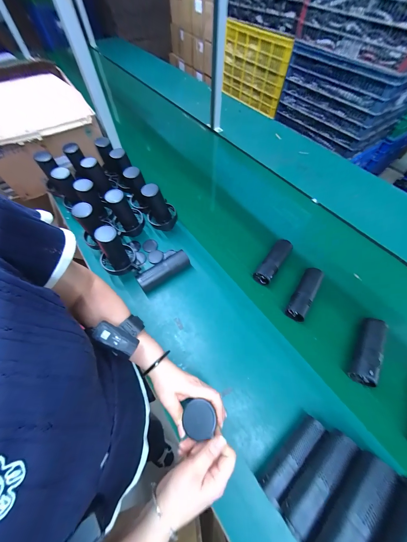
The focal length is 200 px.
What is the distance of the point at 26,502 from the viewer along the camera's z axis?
137 millimetres

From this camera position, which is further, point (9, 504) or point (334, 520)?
point (334, 520)

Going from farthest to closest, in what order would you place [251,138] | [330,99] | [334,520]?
[330,99] > [251,138] > [334,520]

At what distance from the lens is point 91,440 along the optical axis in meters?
0.214

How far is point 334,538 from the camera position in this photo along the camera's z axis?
0.271 meters

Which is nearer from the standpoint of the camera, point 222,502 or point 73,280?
point 73,280

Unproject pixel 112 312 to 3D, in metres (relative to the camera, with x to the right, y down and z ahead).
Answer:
(-0.159, 0.072, 0.346)

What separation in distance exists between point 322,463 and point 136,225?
745 millimetres

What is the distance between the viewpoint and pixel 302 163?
3.154 ft

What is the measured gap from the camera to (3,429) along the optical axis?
0.134 metres

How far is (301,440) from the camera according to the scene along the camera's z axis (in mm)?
393

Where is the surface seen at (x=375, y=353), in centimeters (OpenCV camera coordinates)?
(40.8, 19.5, 47.0)

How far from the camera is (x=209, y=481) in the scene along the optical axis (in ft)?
0.872

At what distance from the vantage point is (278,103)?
1527 mm

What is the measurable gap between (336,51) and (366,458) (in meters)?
1.947

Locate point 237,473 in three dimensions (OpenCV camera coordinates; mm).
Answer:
(66, 398, 390)

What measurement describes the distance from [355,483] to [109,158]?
3.410 feet

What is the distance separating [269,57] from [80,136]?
1627mm

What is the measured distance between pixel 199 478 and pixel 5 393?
0.264 metres

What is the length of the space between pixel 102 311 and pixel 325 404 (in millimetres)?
524

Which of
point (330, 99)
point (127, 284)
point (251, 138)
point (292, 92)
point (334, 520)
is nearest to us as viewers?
point (334, 520)

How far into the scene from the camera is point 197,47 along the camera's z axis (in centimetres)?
178.8

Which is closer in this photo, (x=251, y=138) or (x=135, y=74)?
(x=251, y=138)
